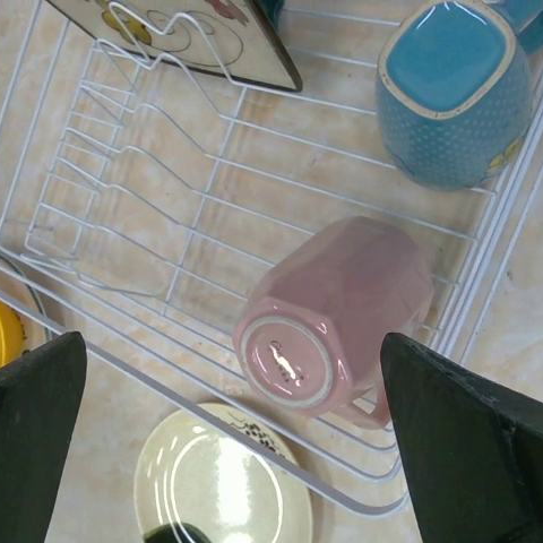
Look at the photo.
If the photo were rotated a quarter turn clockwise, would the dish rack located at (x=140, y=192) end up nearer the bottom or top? top
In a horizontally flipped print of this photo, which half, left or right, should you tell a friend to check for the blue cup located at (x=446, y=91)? left
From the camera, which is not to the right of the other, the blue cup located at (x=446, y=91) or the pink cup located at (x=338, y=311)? the pink cup
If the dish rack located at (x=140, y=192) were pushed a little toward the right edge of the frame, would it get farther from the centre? no
